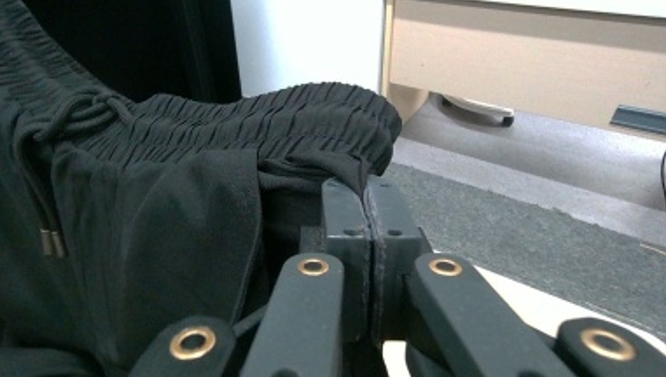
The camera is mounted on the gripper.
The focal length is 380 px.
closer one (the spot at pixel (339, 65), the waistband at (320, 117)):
The waistband at (320, 117).
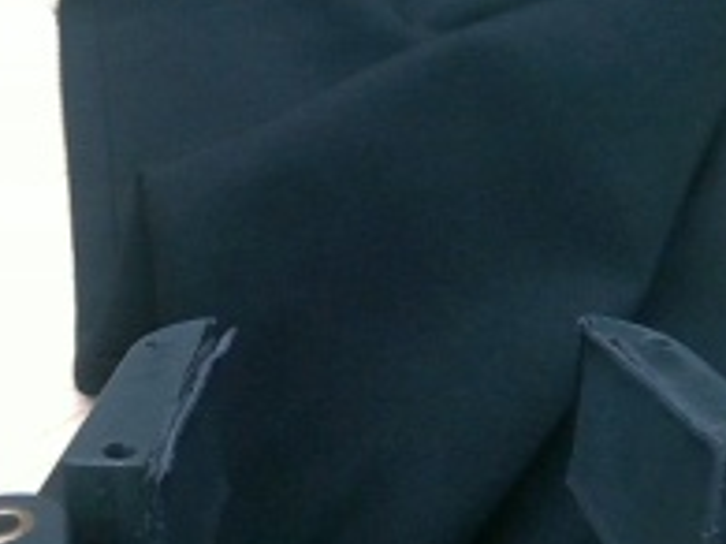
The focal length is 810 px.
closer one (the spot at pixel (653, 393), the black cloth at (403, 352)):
The spot at pixel (653, 393).
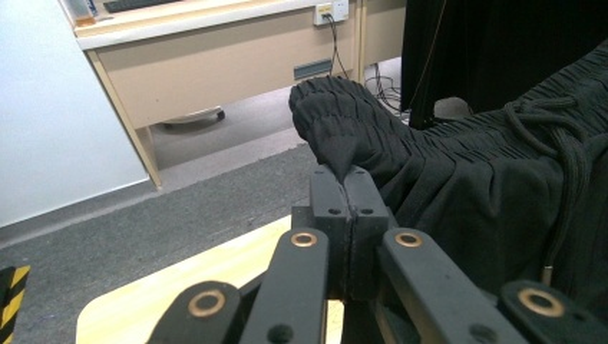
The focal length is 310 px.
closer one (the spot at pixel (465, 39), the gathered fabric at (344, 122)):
The gathered fabric at (344, 122).
